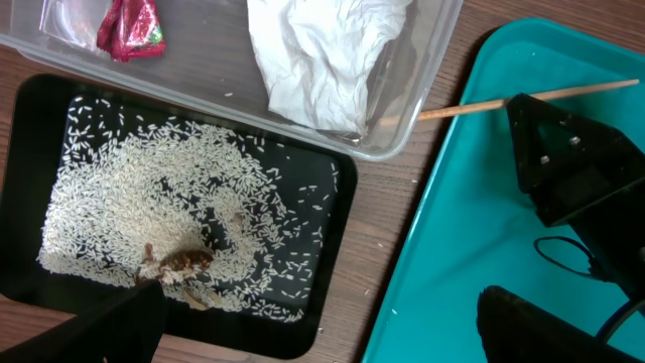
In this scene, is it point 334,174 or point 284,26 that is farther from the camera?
point 334,174

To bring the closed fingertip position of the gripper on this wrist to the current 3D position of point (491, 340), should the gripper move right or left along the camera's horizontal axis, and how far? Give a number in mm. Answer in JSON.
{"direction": "right", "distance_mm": 47}

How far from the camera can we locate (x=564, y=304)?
0.320 metres

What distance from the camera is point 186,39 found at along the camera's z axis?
0.928 ft

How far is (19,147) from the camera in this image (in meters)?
0.284

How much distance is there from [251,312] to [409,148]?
215 millimetres

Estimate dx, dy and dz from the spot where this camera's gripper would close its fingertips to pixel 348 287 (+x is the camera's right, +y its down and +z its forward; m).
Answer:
(0.025, 0.068, 0.221)

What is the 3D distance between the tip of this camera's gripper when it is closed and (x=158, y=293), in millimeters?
46

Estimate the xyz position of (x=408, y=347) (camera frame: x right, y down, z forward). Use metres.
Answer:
(0.084, 0.163, 0.323)

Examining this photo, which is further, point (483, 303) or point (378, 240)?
point (378, 240)

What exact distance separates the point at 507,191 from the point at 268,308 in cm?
25.2

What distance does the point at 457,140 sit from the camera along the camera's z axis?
0.299m

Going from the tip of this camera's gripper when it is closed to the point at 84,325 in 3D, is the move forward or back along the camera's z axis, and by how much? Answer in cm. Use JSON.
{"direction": "back", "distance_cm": 3.0}

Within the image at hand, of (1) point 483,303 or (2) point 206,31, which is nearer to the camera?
(1) point 483,303

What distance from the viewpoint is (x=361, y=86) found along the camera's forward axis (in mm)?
275

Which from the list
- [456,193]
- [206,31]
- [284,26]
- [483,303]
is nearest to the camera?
[483,303]

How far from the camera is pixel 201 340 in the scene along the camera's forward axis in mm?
316

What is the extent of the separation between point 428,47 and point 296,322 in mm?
281

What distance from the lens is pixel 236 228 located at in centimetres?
30.2

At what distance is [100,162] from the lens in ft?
0.954

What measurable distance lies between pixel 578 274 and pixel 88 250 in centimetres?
46.9

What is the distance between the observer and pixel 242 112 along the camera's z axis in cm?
28.9

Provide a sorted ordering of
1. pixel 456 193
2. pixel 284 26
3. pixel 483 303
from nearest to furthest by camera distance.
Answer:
pixel 483 303 → pixel 284 26 → pixel 456 193

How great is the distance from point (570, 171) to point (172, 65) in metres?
0.321

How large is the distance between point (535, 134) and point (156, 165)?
12.57 inches

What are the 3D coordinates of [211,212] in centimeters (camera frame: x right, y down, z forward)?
(-10.3, 2.7, 30.0)

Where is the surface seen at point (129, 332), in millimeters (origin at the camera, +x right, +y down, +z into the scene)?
(-47, 36, 78)
